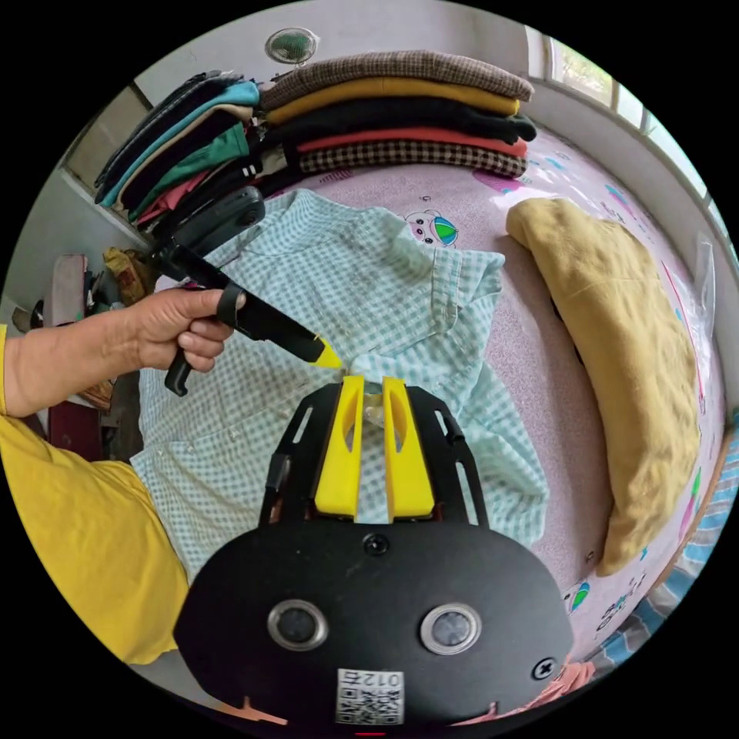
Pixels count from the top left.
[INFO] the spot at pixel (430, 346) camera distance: 28.8 centimeters
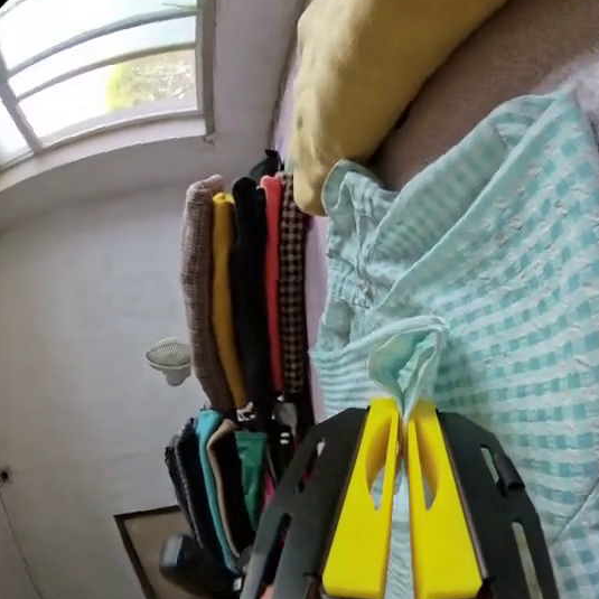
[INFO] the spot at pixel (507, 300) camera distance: 17.4 centimeters
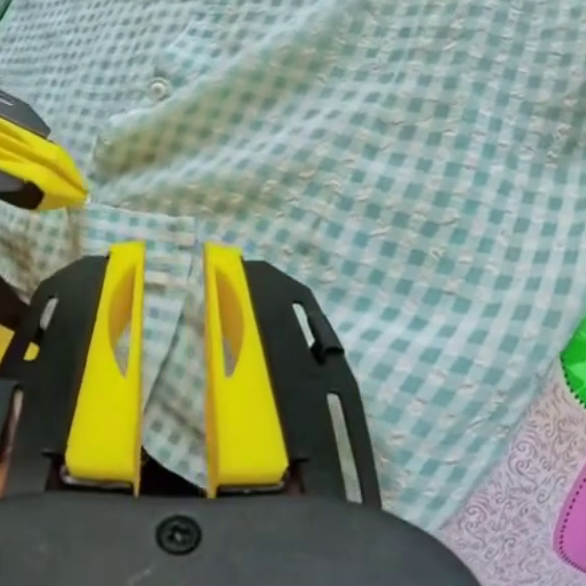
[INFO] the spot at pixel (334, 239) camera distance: 20.6 centimeters
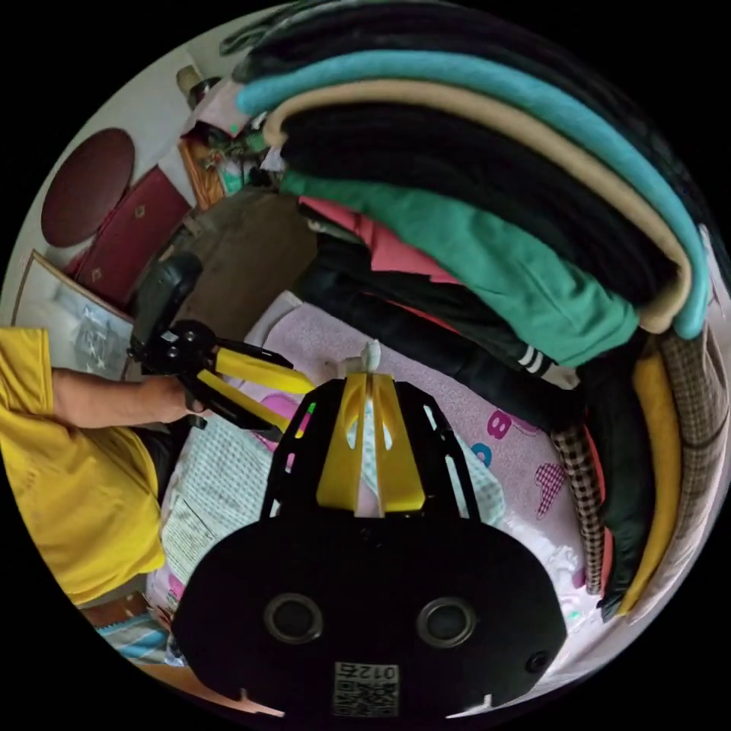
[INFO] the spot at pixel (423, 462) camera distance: 7.0 centimeters
